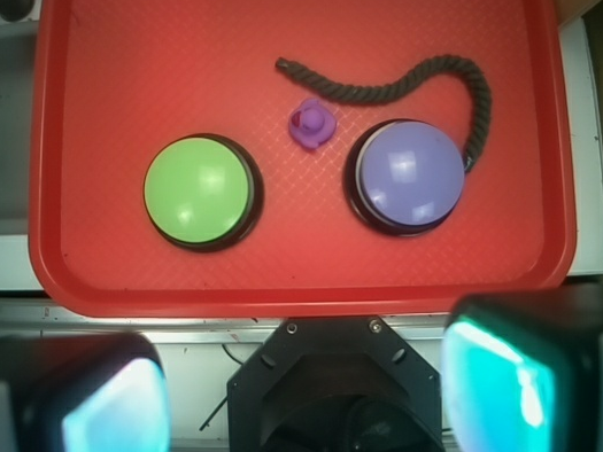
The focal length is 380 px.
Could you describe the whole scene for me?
A red tray with rounded corners holds a green button on the left, a purple button on the right, a small purple toy and a curved dark rope. Below the tray is black gripper hardware, with glossy blue-green fingertips at either side. Pale and metallic surfaces show around the tray's edges.
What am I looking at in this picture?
A red tray seen from above holds two round push buttons, a small purple toy and a dark twisted rope, with a gripper at the bottom of the view.
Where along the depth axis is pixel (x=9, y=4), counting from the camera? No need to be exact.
295 millimetres
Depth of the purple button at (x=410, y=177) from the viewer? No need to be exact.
250 millimetres
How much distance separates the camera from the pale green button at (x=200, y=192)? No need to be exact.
253 millimetres
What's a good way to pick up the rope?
Pinch it along its free curved stretch, away from the end that touches the button, and lift gently.
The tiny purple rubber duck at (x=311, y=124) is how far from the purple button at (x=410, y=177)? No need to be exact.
77 millimetres
